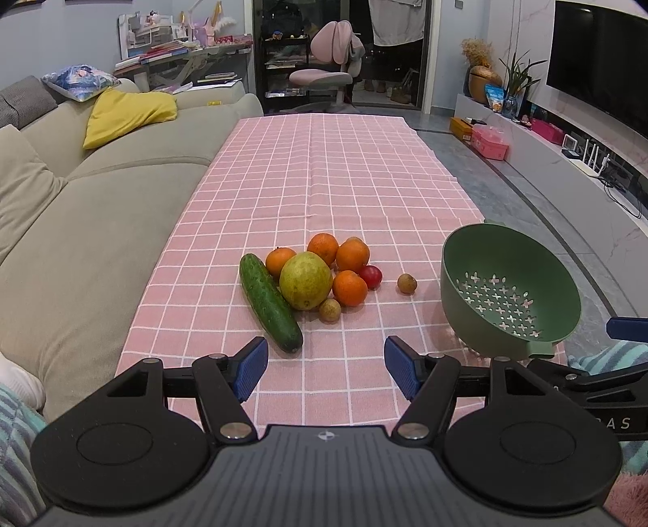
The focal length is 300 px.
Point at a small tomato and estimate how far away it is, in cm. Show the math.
Pixel: (371, 276)
Endpoints: (364, 266), (379, 286)
Size in pixels = √((379 - 364)² + (286 - 266)²) = 25 px
Actual size ≈ 3.2 cm
Distance = focal length × actual size / size in pixels = 300 × 3.2 / 25 = 38.4 cm
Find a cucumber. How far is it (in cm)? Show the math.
Pixel: (269, 302)
Endpoints: (254, 312), (282, 296)
Size in pixels = √((282 - 254)² + (312 - 296)²) = 32 px
Actual size ≈ 3.7 cm
Distance = focal length × actual size / size in pixels = 300 × 3.7 / 32 = 34.7 cm
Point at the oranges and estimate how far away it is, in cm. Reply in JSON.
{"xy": [350, 288], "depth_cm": 34.6}
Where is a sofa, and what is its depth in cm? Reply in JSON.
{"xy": [81, 227], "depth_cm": 48.8}
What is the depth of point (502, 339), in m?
0.247
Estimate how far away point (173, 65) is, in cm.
146.9
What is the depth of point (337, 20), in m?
2.061
